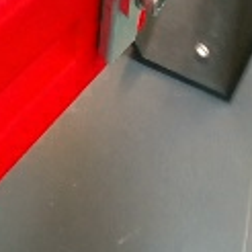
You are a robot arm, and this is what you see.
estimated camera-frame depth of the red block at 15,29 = 9.7 cm.
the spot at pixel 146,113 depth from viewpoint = 27.0 cm.
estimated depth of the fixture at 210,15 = 31.3 cm.
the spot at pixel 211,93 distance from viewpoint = 28.3 cm.
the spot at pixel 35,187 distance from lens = 23.3 cm.
